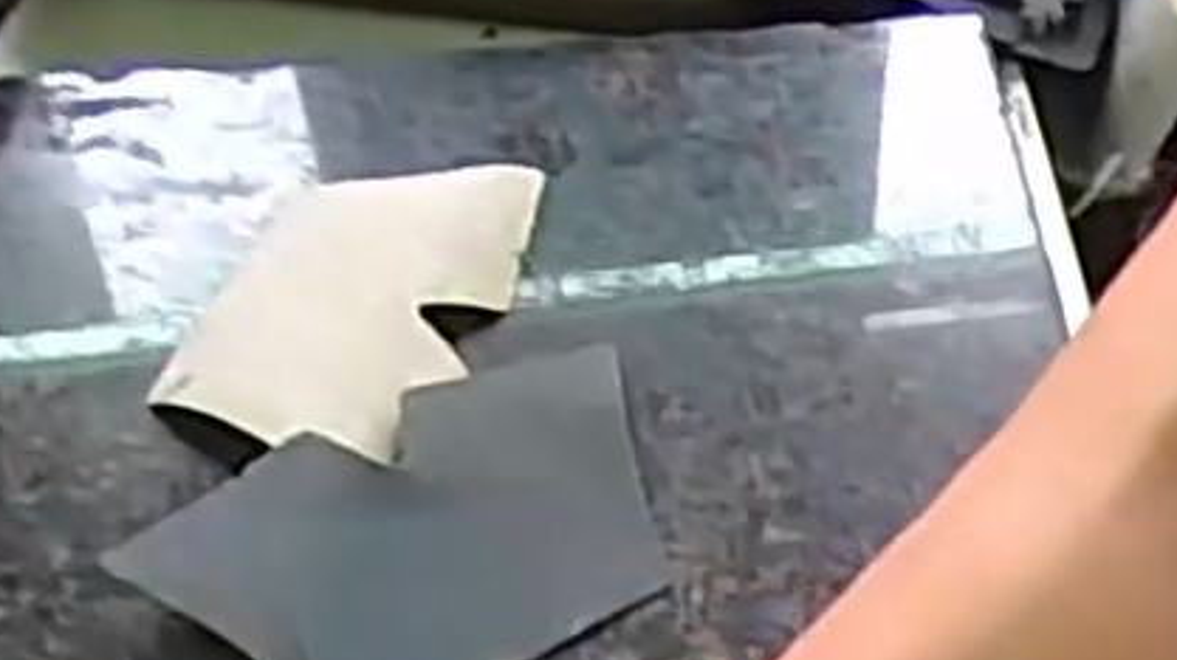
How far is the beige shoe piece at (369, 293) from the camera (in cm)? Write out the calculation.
Opposite edges: (468, 166), (245, 460)
True size ~ 7.6 cm
Size in pixels = sqrt((468 - 245)**2 + (460 - 166)**2) = 369 px
Focal length ~ 1960 px
Distance from the camera = focal length * true size / size in pixels = 1960 * 7.6 / 369 = 40.4 cm
